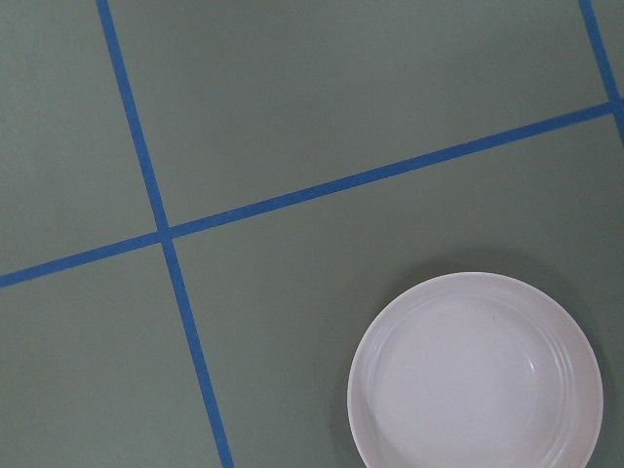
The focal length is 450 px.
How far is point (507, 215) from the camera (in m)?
0.384
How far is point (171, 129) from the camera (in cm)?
39.4
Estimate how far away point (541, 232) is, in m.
0.383
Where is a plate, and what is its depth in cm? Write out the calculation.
Location: (475, 372)
Edges: (351, 370), (599, 370)
Size in pixels = 599 − 351 = 248 px
True size ≈ 19.5 cm
Depth = focal length × true size ÷ size in pixels = 450 × 19.5 ÷ 248 = 35.4 cm
